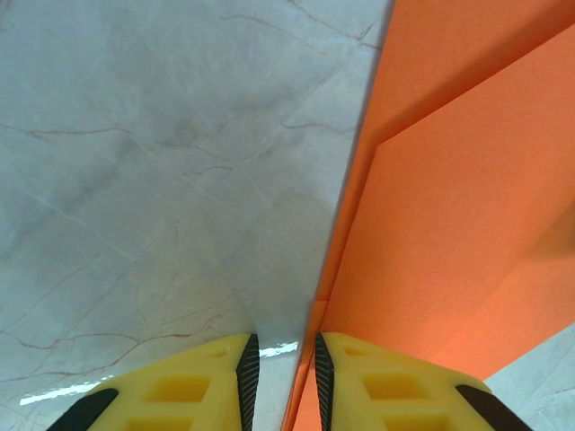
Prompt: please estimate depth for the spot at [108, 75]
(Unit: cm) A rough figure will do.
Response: Estimated at 6 cm.

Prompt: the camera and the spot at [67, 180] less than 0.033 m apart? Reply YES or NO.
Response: NO

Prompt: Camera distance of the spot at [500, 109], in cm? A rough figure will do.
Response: Approximately 8 cm.

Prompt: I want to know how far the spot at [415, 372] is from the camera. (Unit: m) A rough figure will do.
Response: Looks like 0.07 m.

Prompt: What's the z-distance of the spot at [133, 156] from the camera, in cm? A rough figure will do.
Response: I'd say 7 cm.

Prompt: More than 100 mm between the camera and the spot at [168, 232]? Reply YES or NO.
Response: NO

